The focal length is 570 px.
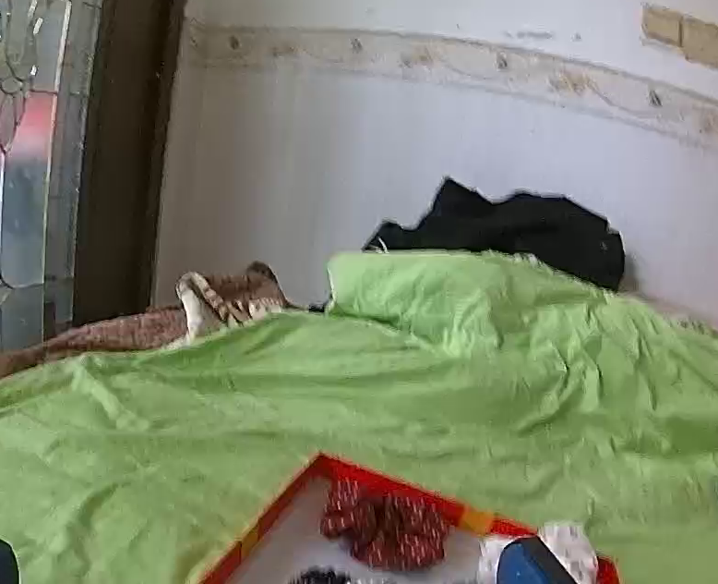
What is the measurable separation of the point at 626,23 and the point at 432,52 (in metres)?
0.400

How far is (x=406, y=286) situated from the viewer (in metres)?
0.829

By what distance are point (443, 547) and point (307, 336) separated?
0.381 meters

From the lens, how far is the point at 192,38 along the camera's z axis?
1.214 metres

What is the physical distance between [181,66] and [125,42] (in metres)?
0.181

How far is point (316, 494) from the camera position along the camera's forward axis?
1.382ft

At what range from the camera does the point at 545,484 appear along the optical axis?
552 mm

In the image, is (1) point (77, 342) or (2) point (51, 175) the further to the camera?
(2) point (51, 175)

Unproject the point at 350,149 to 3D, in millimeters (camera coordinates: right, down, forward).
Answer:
(-12, -295, 1153)

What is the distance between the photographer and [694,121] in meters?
0.908

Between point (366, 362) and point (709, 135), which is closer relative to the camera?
point (366, 362)

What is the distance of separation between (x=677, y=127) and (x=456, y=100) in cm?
43.7

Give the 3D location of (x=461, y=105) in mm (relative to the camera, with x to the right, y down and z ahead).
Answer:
(209, -365, 1064)

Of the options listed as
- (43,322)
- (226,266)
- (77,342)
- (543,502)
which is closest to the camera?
(543,502)

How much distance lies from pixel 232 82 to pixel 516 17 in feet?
2.106

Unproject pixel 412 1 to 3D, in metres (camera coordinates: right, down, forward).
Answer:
(0.130, -0.601, 1.067)

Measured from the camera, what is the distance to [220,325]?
74.7 centimetres

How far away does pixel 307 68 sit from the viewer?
116.1 centimetres

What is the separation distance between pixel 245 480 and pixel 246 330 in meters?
0.296

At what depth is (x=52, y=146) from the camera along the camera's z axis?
36.81 inches

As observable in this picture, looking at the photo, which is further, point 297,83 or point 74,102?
point 297,83

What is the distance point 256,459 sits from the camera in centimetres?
44.8

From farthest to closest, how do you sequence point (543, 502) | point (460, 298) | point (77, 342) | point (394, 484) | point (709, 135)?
point (709, 135), point (460, 298), point (77, 342), point (543, 502), point (394, 484)
